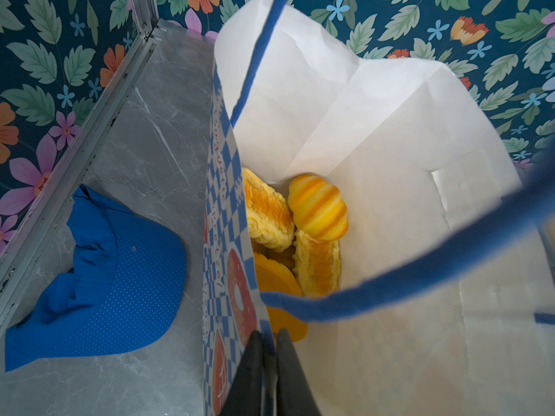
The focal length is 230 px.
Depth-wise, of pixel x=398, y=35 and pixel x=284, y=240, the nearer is pixel x=284, y=240.
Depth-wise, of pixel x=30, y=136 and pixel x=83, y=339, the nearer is pixel x=83, y=339.
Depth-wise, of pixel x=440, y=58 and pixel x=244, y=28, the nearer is pixel x=244, y=28.
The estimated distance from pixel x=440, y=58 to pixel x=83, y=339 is 740 millimeters.
